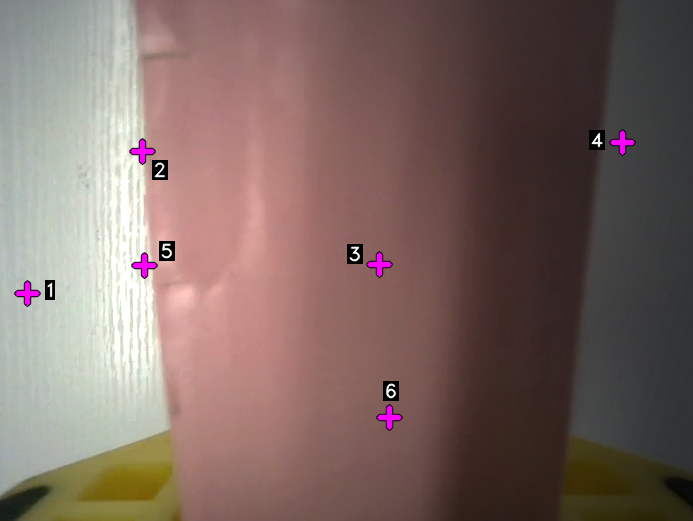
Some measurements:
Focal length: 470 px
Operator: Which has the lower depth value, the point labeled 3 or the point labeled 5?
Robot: the point labeled 3
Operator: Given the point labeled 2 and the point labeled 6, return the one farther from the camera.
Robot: the point labeled 2
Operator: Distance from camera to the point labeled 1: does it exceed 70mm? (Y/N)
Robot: Y
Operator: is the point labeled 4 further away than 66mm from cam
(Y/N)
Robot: Y
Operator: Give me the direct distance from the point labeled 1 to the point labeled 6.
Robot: 142mm
